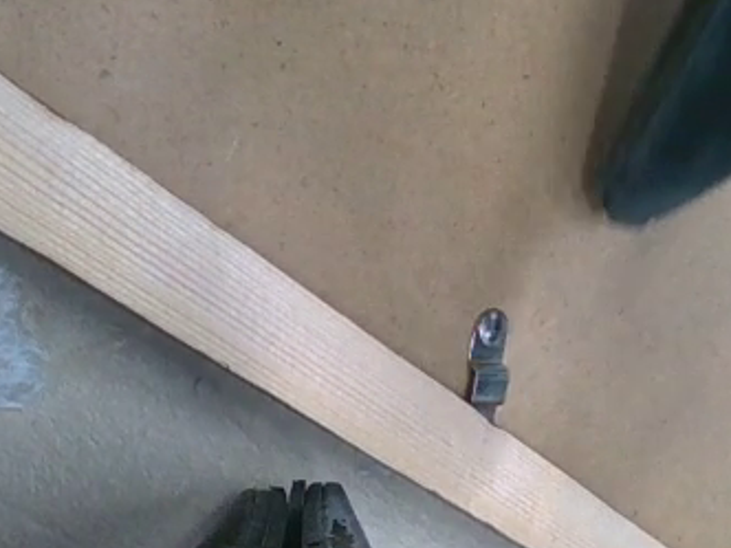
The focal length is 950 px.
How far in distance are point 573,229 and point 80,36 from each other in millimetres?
89

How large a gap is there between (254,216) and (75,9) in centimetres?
3.4

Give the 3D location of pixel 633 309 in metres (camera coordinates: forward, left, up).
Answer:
(0.178, -0.050, -0.007)

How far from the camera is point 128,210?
0.110 meters

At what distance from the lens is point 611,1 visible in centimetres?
16.1

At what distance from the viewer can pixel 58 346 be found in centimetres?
12.7

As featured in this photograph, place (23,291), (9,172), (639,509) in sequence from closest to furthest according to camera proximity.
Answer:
(9,172) → (23,291) → (639,509)

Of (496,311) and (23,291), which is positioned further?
(496,311)

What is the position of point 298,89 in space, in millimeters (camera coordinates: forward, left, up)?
(130, 9, 25)

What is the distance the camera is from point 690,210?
18.2 centimetres

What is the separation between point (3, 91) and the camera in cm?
10.1

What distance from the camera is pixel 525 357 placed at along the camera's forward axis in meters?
0.164

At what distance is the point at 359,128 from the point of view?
0.137m

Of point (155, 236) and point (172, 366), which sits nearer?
point (155, 236)

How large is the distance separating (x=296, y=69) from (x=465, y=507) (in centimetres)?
7.2

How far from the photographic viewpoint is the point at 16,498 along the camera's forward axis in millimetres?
127

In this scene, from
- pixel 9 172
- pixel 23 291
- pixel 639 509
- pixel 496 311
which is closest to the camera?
pixel 9 172

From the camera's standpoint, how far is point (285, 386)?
126 mm

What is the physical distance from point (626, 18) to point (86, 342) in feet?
0.338

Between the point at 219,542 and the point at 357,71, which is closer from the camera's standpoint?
the point at 219,542

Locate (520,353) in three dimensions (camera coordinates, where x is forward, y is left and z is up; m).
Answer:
(0.163, -0.027, -0.014)

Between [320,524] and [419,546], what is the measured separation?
0.055 meters
